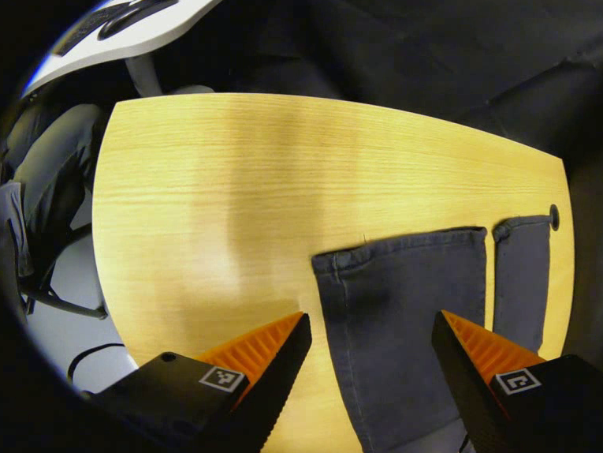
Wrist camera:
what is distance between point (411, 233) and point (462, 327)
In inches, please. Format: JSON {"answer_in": 4.9}
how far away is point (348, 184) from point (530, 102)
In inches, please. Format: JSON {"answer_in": 23.9}
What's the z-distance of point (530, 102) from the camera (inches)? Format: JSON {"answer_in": 14.0}
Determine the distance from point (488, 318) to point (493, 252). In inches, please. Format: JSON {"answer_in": 3.9}
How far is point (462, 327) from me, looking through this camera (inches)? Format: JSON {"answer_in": 4.2}
